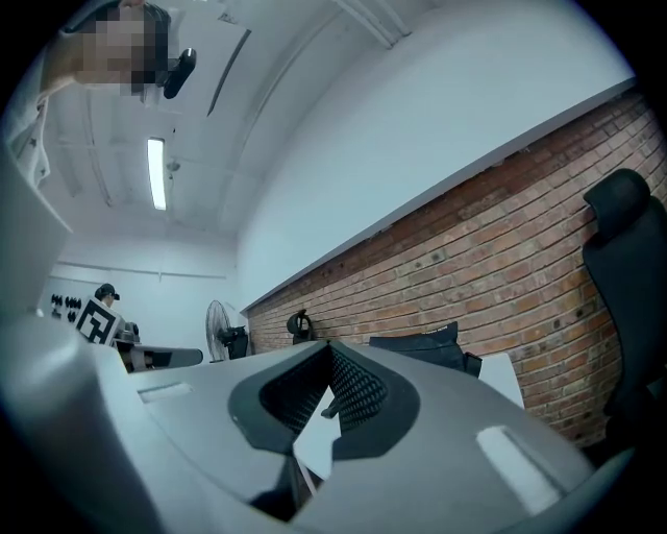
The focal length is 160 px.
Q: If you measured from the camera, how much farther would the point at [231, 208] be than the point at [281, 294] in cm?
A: 78 cm
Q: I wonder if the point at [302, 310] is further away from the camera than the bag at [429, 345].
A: yes
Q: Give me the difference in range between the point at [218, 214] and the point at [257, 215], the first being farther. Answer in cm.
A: 39 cm
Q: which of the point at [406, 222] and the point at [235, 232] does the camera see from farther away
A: the point at [235, 232]
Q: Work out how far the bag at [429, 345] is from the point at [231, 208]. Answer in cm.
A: 312 cm
